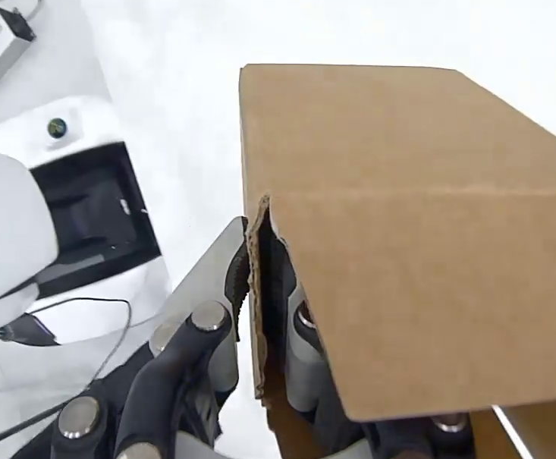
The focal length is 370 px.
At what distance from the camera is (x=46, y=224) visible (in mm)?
467

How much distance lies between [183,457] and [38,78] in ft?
4.696

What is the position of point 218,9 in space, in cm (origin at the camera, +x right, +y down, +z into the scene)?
(-7.0, -24.3, 39.9)

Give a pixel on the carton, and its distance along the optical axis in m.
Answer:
[457,262], 0.079 m

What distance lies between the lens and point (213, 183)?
1.433 ft

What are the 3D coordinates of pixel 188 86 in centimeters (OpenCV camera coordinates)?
(-10.9, -16.4, 42.1)

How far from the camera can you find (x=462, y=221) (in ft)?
0.281

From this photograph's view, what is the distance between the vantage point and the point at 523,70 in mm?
352

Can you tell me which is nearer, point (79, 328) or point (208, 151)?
point (208, 151)

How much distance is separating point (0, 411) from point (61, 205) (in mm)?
1213

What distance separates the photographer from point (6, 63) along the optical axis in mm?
1135

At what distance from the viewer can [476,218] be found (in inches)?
3.40

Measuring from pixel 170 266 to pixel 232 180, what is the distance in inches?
5.45

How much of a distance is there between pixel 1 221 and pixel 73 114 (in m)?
0.549

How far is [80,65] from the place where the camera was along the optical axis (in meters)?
1.124

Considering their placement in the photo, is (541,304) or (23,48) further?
(23,48)

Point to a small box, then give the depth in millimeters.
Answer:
[1, 42], 1087 millimeters

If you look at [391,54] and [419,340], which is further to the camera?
[391,54]

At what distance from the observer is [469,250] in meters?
0.081
